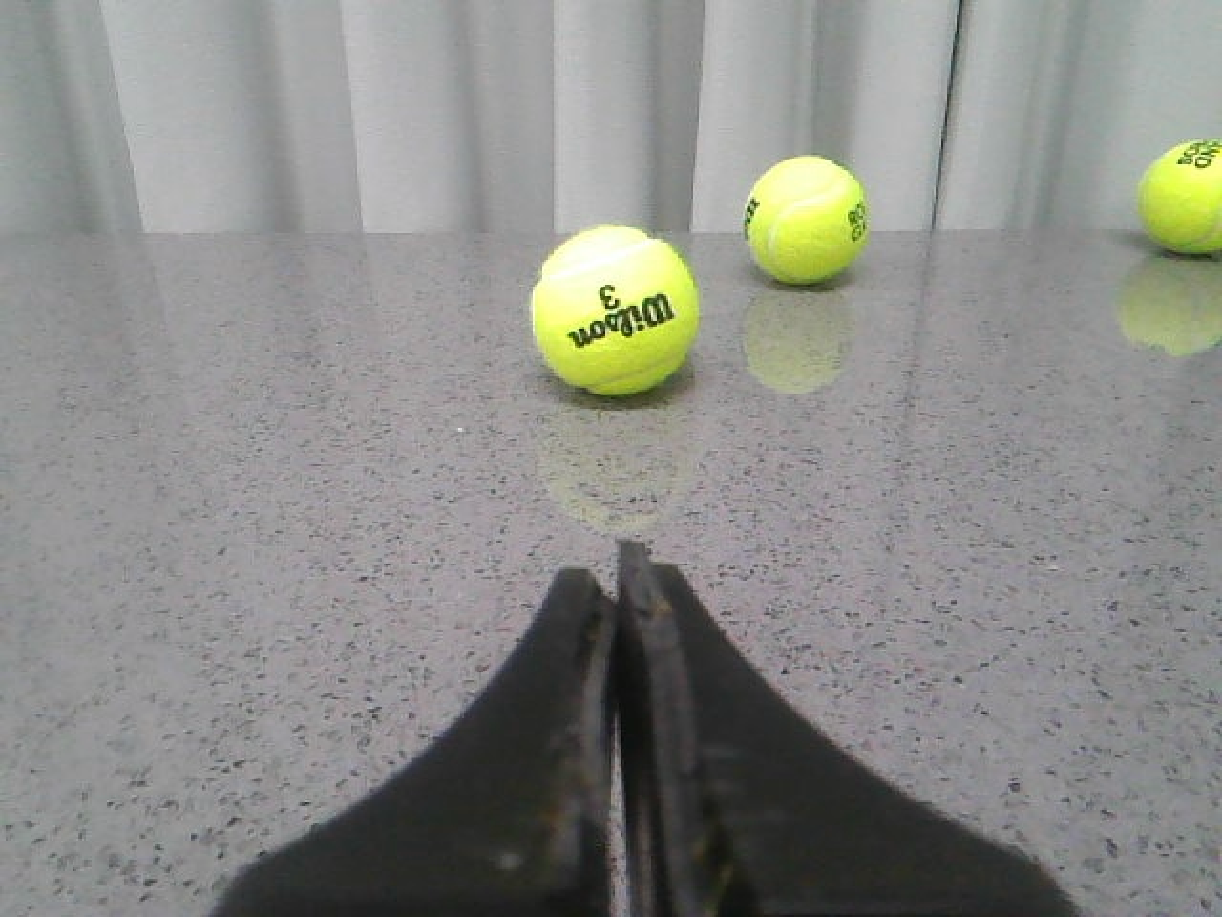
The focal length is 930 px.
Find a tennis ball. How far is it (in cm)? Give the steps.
Position in the image: (617, 312)
Opposite edges: (615, 226), (615, 396)
Size in pixels = 396 - 226 = 170 px
True size: about 6.8 cm
Distance = focal length * true size / size in pixels = 930 * 6.8 / 170 = 37.2 cm
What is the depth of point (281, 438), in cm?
36.6
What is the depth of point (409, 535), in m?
0.30
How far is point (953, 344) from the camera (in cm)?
43.4
